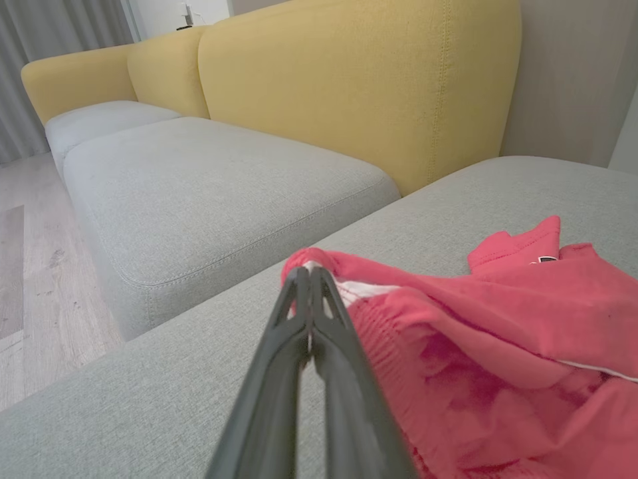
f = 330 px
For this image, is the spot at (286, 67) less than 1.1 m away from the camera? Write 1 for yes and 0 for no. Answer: 1
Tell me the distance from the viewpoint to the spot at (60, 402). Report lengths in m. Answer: 0.246 m.
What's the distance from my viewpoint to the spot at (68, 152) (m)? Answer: 1.150 m.
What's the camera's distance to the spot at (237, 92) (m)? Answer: 1.160 m.
